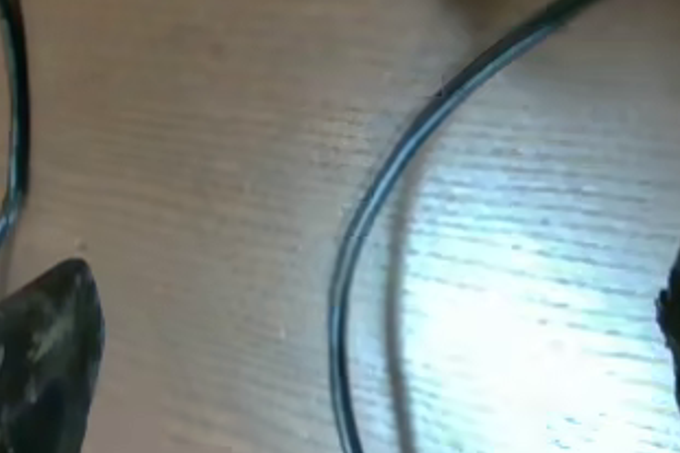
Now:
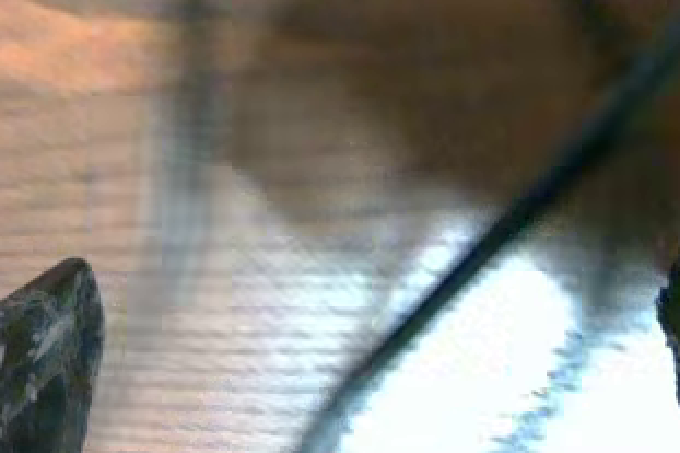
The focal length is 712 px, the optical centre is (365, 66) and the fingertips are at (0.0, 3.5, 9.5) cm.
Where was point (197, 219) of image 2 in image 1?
[422, 23]
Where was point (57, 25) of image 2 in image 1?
out of view
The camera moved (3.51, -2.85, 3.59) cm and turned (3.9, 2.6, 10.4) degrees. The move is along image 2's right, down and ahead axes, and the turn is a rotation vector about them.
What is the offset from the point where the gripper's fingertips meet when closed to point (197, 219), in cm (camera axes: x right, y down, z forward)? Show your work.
In image 1: (422, 23)
Lens distortion: small
Corrected for the turn = (422, 23) rotated by (-3.9, -2.6, -10.4) degrees = (385, 65)
Shift in x = 385 − 197 = 188 px
Pixels from centre = 385 − 365 = 20 px
Depth = (focal length × move right − pixels from centre × move ahead) ÷ shift = (712 × 3.51 − 20 × 3.59) ÷ 188 = (2499.12 − 71.8) ÷ 188 = 2427.32 ÷ 188 = 12.9 cm
Right of the camera = (x − centre x) × depth ÷ focal length = (197 − 365) × 12.9 ÷ 712 = -3.0 cm
Down from the camera = (y − centre y) × depth ÷ focal length = (219 − 66) × 12.9 ÷ 712 = 2.8 cm
From the fingertips = (right, down, depth) − fingertips = (-3.0, 2.8, 12.9) − (0.0, 3.5, 9.5) = (-3.0, -0.7, 3.4) cm
Between the fingers? no
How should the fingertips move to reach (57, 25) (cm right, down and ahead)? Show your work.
In image 1: out of view, so can't triangulate
Estimated depth ≈ 13.4 cm
Right of the camera = (x − centre x) × depth ÷ focal length = (57 − 365) × 13.4 ÷ 712 = -5.8 cm
Down from the camera = (y − centre y) × depth ÷ focal length = (25 − 66) × 13.4 ÷ 712 = -0.8 cm
From the fingertips = (right, down, depth) − fingertips = (-5.8, -0.8, 13.4) − (0.0, 3.5, 9.5) = (-5.8, -4.3, 3.9) cm
Between the fingers? no
